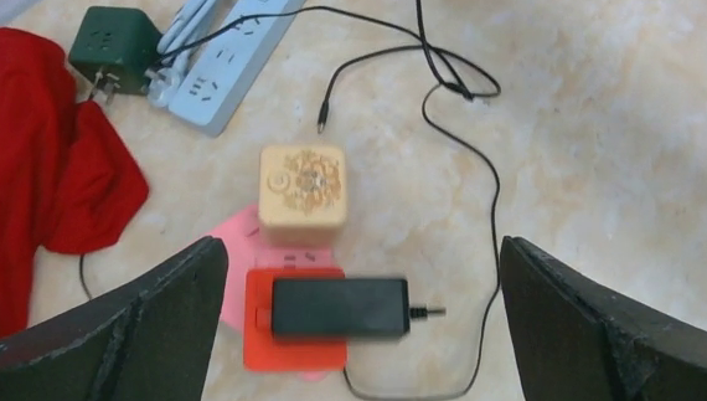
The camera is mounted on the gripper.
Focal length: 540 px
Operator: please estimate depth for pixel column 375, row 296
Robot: About 27.7 cm from the camera.
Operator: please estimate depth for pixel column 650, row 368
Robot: About 7.3 cm from the camera.
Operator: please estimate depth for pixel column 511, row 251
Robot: About 13.9 cm from the camera.
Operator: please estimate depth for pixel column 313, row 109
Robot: About 46.1 cm from the camera.
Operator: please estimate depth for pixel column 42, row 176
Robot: About 44.1 cm from the camera.
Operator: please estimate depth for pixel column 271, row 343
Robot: About 30.7 cm from the camera.
